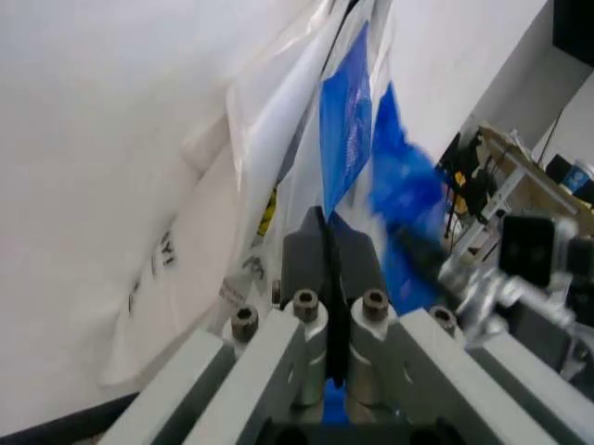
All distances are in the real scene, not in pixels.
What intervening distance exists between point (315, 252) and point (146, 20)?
0.698 ft

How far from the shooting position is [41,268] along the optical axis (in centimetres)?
28.0

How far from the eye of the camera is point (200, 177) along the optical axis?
1.091 feet

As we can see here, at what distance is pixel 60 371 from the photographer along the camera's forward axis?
36.1 centimetres

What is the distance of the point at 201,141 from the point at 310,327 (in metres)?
0.264

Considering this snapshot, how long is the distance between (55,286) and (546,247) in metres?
0.436

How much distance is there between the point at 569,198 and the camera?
1511 mm

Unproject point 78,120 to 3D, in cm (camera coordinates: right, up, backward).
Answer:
(-17.2, 6.3, -23.6)

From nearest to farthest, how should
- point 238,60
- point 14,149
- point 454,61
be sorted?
point 14,149, point 238,60, point 454,61

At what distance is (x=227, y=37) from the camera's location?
272 millimetres

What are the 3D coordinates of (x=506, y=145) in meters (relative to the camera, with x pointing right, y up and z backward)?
(1.168, 0.336, -1.654)

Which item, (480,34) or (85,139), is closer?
(85,139)

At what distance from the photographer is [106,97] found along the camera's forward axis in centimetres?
24.0

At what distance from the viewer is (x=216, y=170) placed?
12.45 inches

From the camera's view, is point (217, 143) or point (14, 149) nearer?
point (14, 149)

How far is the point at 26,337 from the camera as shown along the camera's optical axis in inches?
12.18

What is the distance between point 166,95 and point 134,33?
1.81 inches

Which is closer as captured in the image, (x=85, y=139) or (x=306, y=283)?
(x=306, y=283)

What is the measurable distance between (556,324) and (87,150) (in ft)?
1.189

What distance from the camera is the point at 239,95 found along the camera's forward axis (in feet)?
0.941

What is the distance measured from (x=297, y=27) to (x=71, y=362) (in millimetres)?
392

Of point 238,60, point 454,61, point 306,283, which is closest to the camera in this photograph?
point 306,283

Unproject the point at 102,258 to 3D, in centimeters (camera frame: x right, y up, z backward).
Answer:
(-20.3, -2.5, -31.4)
